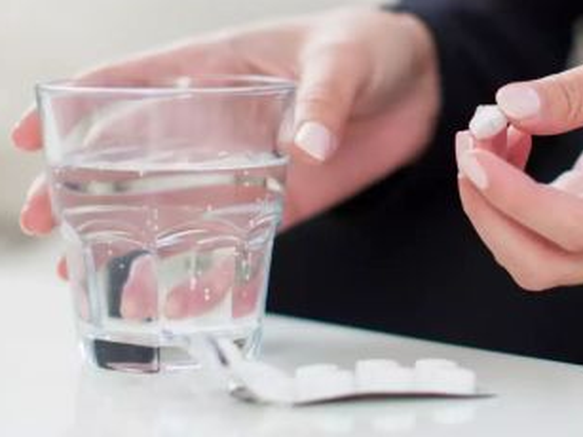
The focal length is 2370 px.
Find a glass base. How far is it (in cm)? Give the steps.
Pixel: (154, 352)
Edges: (84, 354), (261, 342)
Size in the image = sqrt((261 - 84)**2 + (354 - 342)**2) = 177 px
Real size ~ 5.7 cm
Distance from the camera = focal length * real size / size in the image = 2370 * 5.7 / 177 = 76.3 cm
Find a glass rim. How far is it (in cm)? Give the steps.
Pixel: (177, 86)
Edges: (37, 88), (295, 84)
Size in the image = sqrt((295 - 37)**2 + (88 - 84)**2) = 258 px
Real size ~ 8.7 cm
Distance from the camera = focal length * real size / size in the image = 2370 * 8.7 / 258 = 79.9 cm
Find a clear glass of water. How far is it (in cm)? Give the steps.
Pixel: (166, 209)
Edges: (154, 369), (173, 80)
Size in the image = sqrt((173 - 154)**2 + (369 - 80)**2) = 290 px
Real size ~ 9.2 cm
Distance from the camera = focal length * real size / size in the image = 2370 * 9.2 / 290 = 75.2 cm
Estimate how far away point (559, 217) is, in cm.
74.3
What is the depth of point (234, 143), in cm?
75.3
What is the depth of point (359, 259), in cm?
100.8
